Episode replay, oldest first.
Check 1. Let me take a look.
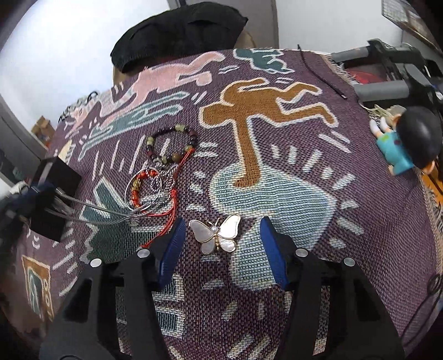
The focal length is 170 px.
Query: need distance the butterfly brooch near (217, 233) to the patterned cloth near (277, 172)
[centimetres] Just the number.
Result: 7.8
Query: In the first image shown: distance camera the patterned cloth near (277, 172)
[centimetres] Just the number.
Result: 15.4
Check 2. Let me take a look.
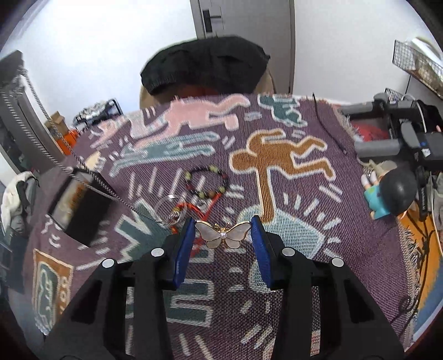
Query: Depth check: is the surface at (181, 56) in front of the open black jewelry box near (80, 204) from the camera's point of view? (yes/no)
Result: No.
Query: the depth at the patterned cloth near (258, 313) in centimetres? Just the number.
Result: 13.7
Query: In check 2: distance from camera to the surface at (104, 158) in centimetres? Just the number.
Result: 34.8
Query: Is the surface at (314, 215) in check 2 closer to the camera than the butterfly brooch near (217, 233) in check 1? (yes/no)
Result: No.
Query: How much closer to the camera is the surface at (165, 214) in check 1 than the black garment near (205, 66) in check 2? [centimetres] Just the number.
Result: 37.7
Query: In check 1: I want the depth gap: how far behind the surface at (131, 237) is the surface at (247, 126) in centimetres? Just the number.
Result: 4.6
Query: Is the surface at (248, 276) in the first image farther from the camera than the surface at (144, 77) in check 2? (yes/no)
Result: No.
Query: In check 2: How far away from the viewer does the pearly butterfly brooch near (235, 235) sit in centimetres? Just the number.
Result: 13.6
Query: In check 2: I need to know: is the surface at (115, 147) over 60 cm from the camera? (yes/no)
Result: No.
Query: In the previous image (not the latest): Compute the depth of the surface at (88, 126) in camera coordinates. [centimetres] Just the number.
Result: 30.1
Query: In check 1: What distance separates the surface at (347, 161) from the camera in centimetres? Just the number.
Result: 14.5
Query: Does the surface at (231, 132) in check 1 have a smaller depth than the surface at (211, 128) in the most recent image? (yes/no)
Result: Yes.
